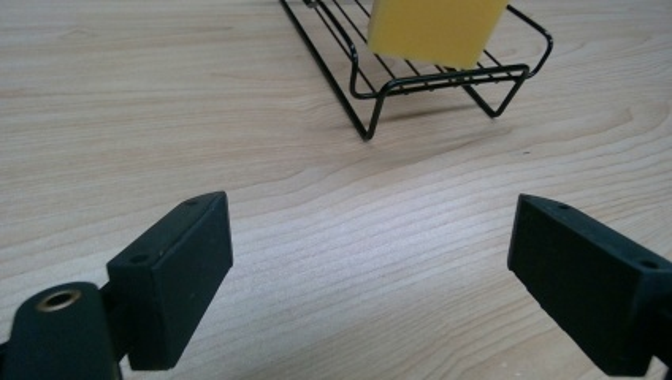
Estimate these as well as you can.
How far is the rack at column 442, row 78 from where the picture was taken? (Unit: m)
0.190 metres
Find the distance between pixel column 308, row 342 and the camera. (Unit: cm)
14.0 centimetres
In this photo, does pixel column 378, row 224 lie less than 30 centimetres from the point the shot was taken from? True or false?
true
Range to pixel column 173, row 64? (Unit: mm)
231 millimetres
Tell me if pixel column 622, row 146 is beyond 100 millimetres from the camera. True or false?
true
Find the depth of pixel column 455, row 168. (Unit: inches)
8.4 inches
